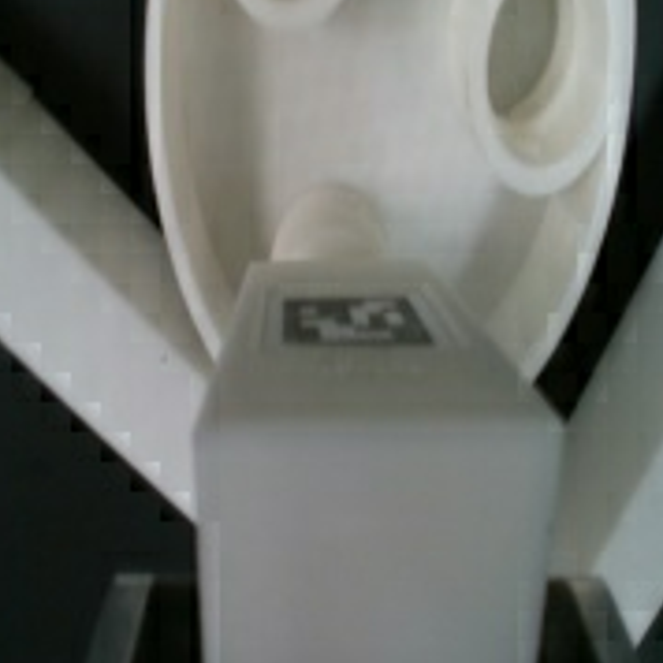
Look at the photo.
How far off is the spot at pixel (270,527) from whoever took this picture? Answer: 6.1 centimetres
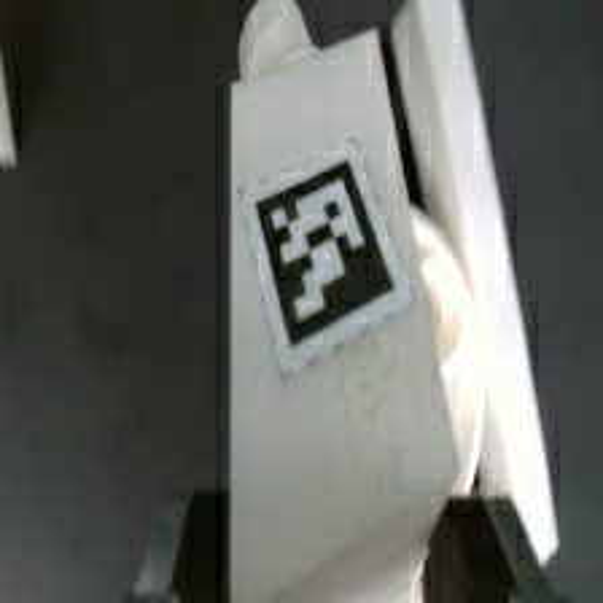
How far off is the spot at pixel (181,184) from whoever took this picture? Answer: 20.0 centimetres
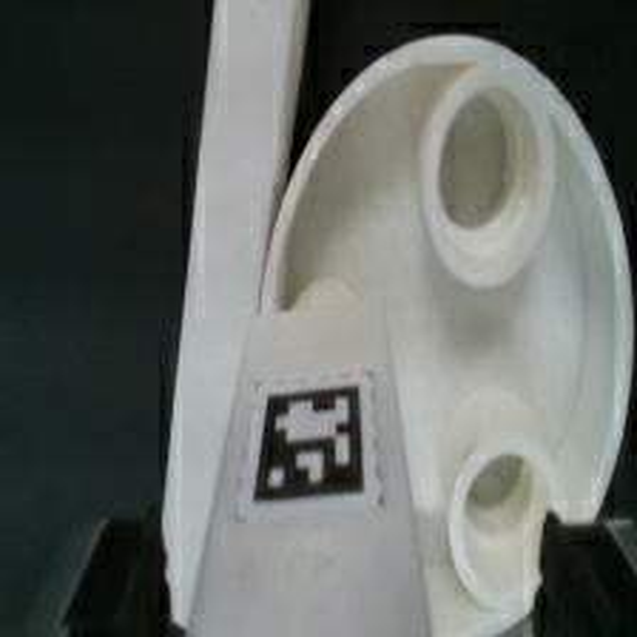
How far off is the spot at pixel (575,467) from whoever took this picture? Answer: 13.6 centimetres
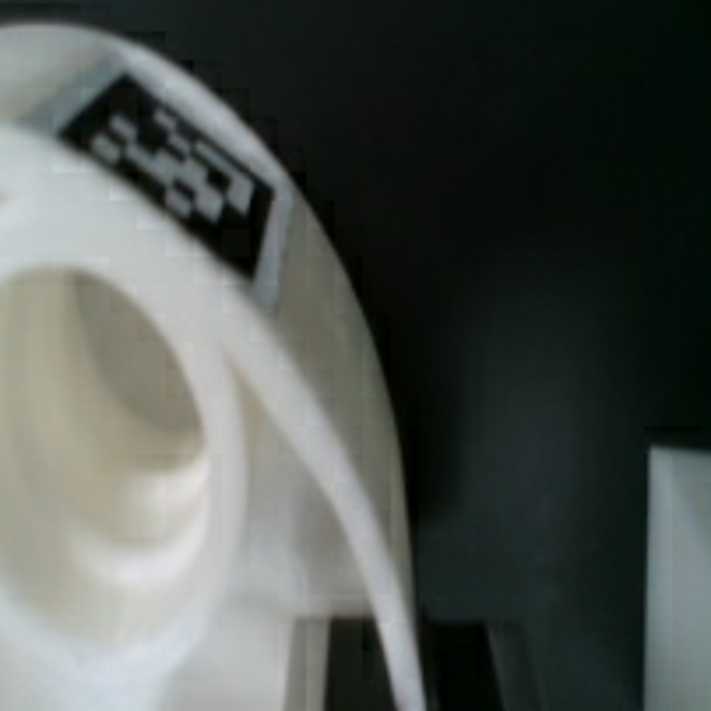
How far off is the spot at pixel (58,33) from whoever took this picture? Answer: 7.5 centimetres
